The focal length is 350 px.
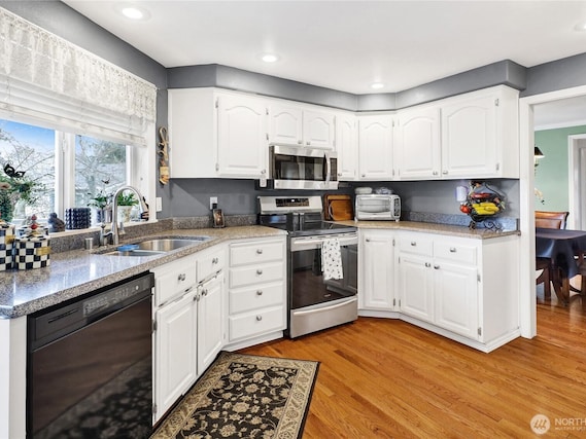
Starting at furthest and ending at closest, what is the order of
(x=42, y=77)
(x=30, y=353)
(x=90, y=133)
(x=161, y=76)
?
1. (x=161, y=76)
2. (x=90, y=133)
3. (x=42, y=77)
4. (x=30, y=353)

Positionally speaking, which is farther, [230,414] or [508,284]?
[508,284]

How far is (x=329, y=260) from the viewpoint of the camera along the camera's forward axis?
312 cm

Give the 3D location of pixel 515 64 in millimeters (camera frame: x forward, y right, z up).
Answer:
(2878, 1856, 1296)

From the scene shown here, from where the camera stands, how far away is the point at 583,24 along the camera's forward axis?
2.23m

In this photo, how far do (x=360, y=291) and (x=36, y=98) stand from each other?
2.94 metres

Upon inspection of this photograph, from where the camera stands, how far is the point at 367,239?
11.2 feet

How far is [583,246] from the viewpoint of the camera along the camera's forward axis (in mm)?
3830

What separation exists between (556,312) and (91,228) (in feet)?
14.4

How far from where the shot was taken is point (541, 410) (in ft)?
6.53

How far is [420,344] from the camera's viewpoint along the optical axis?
2894 millimetres

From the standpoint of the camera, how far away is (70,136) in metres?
2.18

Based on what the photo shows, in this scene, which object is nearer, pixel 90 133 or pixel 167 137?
pixel 90 133

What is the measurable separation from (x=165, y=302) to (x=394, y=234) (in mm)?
2266

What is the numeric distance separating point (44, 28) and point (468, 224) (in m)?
3.59

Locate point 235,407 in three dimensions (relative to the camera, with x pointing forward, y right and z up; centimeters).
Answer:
(204, -34, -111)

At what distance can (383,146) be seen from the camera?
3762mm

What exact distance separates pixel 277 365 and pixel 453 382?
3.95 ft

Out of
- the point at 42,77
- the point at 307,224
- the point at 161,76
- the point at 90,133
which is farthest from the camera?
the point at 307,224

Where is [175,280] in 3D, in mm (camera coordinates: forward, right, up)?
(1936, -652, -339)

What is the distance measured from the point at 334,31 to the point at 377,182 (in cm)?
214

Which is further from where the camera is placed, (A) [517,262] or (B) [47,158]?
(A) [517,262]

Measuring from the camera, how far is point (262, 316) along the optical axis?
2863 millimetres
